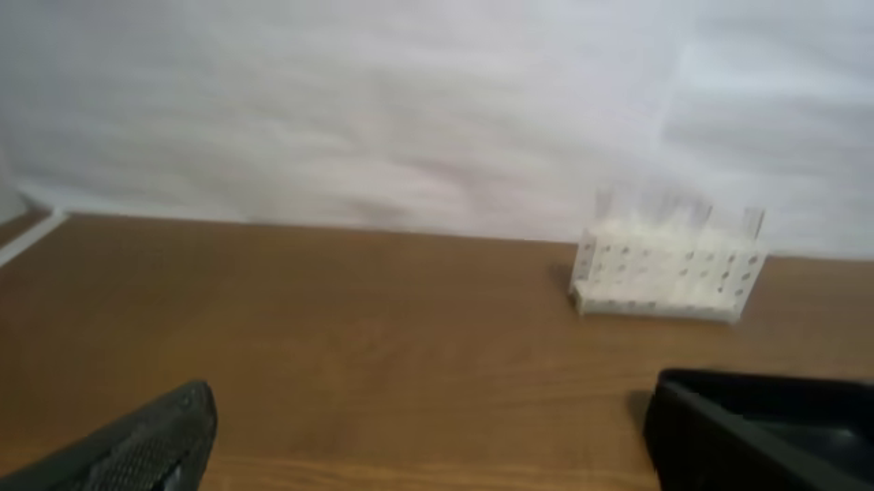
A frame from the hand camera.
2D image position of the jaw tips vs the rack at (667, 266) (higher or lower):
lower
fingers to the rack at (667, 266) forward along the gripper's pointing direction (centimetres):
32.1
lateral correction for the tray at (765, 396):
right
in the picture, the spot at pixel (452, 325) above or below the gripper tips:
above
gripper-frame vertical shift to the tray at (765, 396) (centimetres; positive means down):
18.3
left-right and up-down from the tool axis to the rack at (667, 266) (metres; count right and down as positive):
0.229, 0.138
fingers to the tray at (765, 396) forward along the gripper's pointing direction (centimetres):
19.2
